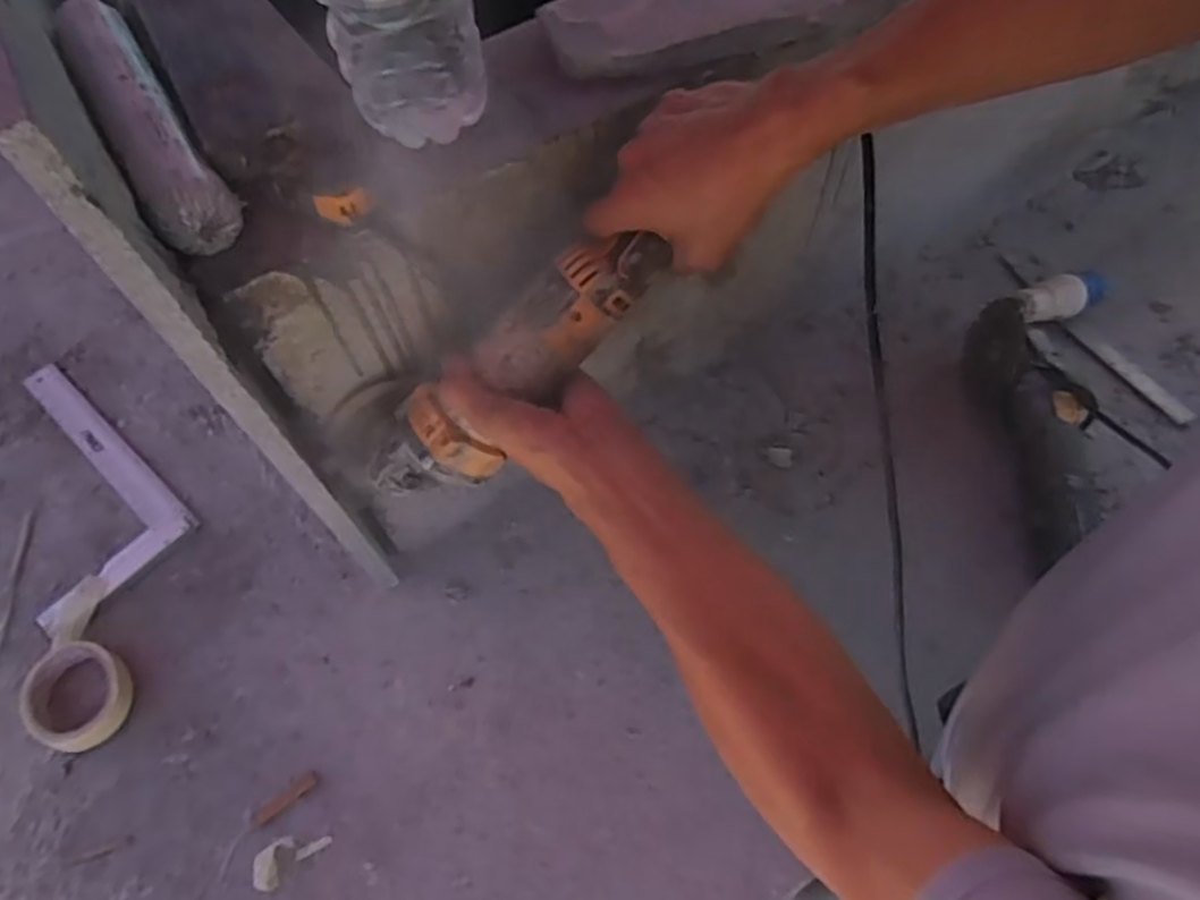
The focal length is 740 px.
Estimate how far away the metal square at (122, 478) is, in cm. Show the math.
Edges: (24, 380), (165, 550)
Physical size ≈ 25.0 cm
Size in the image = √((165 - 24)² + (550 - 380)²) = 221 px
Depth = focal length × physical size / size in the image = 740 × 25.0 / 221 = 83.7 cm
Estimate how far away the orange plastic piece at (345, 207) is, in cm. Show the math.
Edges: (316, 211), (371, 202)
Physical size ≈ 3.4 cm
Size in the image = √((371 - 316)² + (211 - 202)²) = 56 px
Depth = focal length × physical size / size in the image = 740 × 3.4 / 56 = 44.9 cm
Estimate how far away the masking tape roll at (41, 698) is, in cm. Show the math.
Edges: (18, 696), (134, 696)
Physical size ≈ 10.7 cm
Size in the image = 134 - 18 = 116 px
Depth = focal length × physical size / size in the image = 740 × 10.7 / 116 = 68.3 cm
